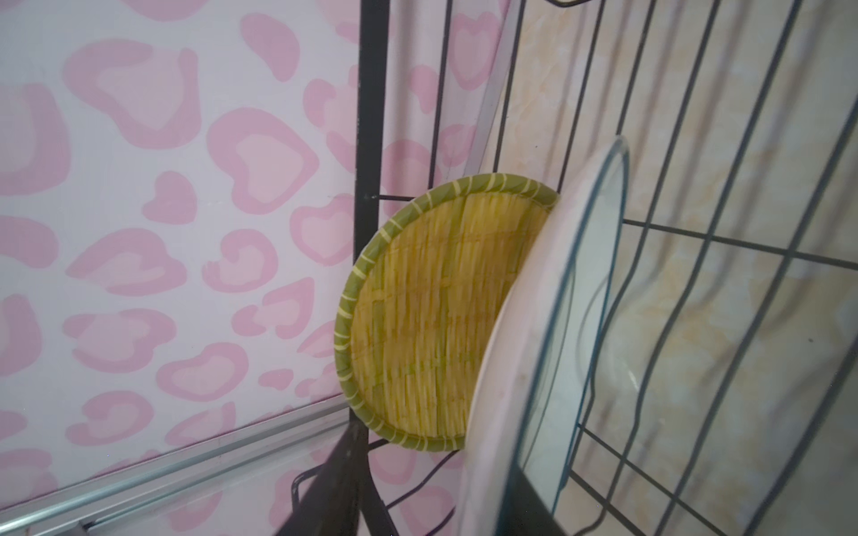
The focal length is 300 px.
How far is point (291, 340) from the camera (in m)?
0.32
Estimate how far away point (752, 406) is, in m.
0.15
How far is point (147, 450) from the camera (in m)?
0.30
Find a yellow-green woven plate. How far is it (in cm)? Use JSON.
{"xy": [431, 315], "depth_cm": 18.2}
